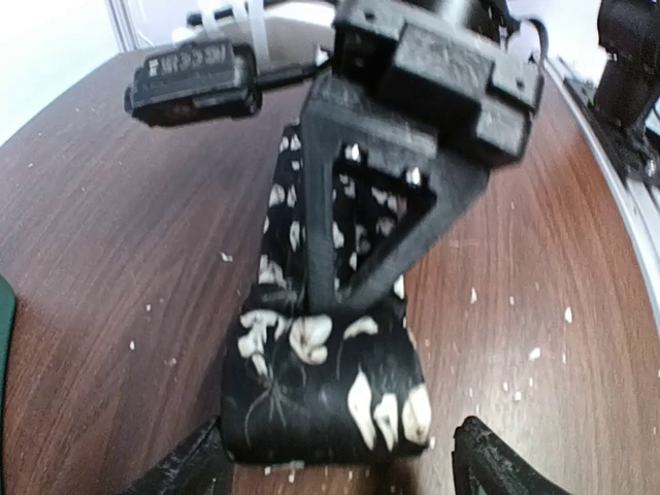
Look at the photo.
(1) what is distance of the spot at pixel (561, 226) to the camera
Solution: It's roughly 184 mm from the lens.
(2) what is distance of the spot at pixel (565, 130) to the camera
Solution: It's roughly 258 mm from the lens.
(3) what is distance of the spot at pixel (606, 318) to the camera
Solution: It's roughly 145 mm from the lens.
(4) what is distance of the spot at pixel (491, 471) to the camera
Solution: It's roughly 66 mm from the lens.
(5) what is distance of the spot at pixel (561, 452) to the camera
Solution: It's roughly 109 mm from the lens.
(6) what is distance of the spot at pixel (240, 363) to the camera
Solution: It's roughly 89 mm from the lens.
